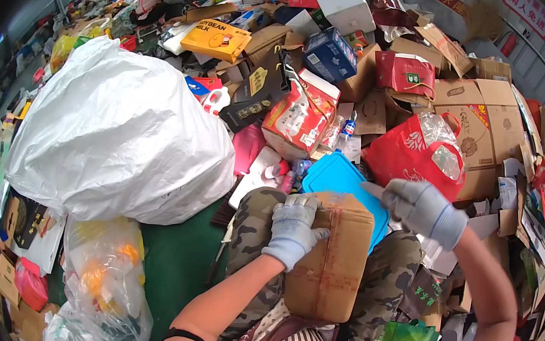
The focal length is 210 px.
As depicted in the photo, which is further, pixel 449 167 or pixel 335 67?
pixel 335 67

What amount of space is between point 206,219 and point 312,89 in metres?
0.727

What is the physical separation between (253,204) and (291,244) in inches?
5.25

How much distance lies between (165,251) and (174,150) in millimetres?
545

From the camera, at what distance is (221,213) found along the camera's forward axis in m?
0.858

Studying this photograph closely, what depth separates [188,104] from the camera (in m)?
0.532

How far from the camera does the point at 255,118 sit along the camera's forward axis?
2.943 ft

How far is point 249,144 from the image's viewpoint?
1.009 m

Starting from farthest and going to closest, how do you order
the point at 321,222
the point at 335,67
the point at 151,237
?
1. the point at 335,67
2. the point at 151,237
3. the point at 321,222

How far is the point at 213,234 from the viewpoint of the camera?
0.814 metres

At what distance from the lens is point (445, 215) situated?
19.2 centimetres

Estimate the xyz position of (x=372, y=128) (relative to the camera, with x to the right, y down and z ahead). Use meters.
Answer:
(0.498, -0.219, 0.964)

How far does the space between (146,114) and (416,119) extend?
37.85 inches

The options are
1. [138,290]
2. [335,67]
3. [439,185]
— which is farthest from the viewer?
[335,67]

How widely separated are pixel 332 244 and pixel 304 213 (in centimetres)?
11.0

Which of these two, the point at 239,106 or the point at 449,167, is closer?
the point at 449,167

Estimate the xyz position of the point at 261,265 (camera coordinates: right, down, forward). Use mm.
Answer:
(-19, 156, 321)

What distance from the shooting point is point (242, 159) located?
3.153 ft

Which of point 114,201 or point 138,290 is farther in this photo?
point 138,290

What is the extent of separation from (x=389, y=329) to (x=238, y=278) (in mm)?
599

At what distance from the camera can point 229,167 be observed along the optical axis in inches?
34.07

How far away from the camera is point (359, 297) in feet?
1.325

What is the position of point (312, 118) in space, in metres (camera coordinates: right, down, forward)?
(0.164, -0.218, 0.847)
